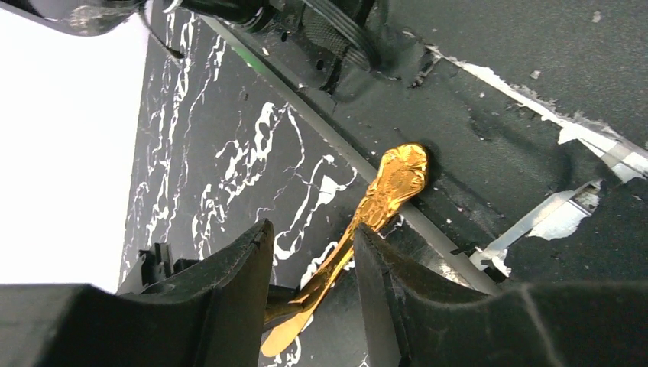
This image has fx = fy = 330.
Horizontally, the gold blade at <399, 183> is offset from the gripper to the right.
The z-distance from the camera to the gold blade at <399, 183> is 0.161 m.
